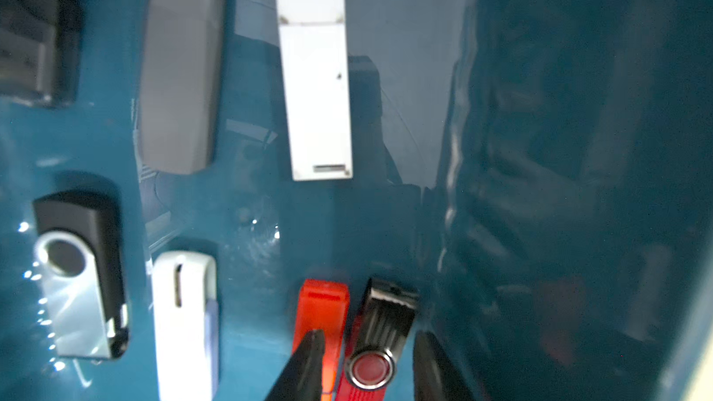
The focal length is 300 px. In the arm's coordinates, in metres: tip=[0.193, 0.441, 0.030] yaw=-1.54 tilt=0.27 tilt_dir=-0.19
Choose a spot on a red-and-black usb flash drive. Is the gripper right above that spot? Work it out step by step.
Red-and-black usb flash drive: pixel (365, 378)
Where the gripper would land: (371, 352)
Gap right in the picture ≈ -0.001 m
Gap up in the picture ≈ -0.008 m
Picture right, in the arm's axes = (cos(yaw), sin(yaw)) = (cos(-1.54), sin(-1.54)) = (0.031, -1.000)
Picture up, in the arm's axes = (-sin(yaw), cos(yaw)) = (1.000, 0.031)
Move = gap right × picture right + gap up × picture up = -0.001 × (0.031, -1.000) + (-0.008) × (1.000, 0.031) = (-0.008, 0.001) m
New position = tip + move = (0.193, 0.441) + (-0.008, 0.001) = (0.185, 0.442) m
Distance to move = √((-0.008)² + 0.001²) = 0.008 m
Lined up (within 0.02 m)? 0.008 < 0.02, so yes
